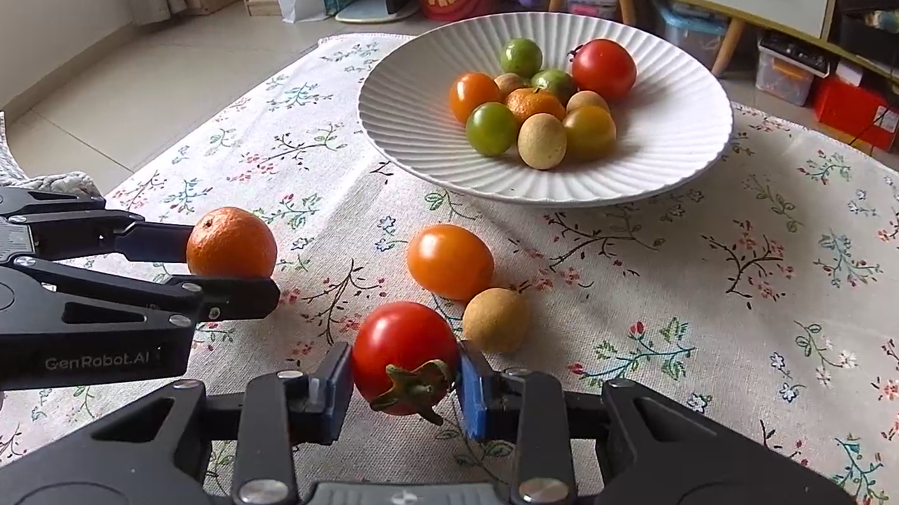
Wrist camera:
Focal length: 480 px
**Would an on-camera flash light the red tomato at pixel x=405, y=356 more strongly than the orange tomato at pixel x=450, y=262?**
yes

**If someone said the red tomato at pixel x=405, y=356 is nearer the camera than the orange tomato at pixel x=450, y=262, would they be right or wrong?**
right

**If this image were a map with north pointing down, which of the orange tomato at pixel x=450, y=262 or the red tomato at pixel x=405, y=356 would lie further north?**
the red tomato

